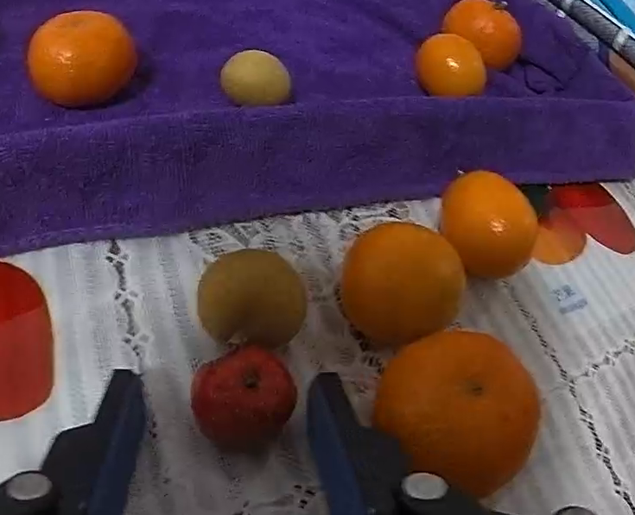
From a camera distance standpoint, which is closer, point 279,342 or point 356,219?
point 279,342

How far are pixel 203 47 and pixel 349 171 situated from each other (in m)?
0.10

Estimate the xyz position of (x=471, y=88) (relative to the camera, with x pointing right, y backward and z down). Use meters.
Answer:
(0.070, -0.221, -0.074)

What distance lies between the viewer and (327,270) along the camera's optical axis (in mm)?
162

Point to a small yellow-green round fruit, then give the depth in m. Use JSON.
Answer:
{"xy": [256, 77], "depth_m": 0.184}

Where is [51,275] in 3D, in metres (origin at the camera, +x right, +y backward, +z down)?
(-0.075, -0.137, 0.005)

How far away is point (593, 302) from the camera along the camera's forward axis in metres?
0.18

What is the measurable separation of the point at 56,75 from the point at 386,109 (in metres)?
0.11

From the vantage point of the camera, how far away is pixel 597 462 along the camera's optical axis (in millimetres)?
140

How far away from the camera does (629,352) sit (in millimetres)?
172

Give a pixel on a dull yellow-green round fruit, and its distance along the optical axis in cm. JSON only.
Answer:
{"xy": [251, 297], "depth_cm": 12.5}

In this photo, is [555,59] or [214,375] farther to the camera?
[555,59]

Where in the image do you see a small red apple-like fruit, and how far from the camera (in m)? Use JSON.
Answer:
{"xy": [244, 396], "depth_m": 0.110}

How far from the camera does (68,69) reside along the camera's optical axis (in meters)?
0.16

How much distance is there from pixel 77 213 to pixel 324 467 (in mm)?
94

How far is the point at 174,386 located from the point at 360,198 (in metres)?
0.09

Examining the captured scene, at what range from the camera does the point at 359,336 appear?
0.492ft

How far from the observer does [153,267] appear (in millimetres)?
148

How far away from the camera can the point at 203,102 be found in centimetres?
19.4

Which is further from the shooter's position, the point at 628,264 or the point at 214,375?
the point at 628,264

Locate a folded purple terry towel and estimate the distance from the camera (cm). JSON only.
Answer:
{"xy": [148, 163], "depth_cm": 13.5}

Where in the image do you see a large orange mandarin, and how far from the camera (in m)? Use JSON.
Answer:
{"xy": [80, 57], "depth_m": 0.162}
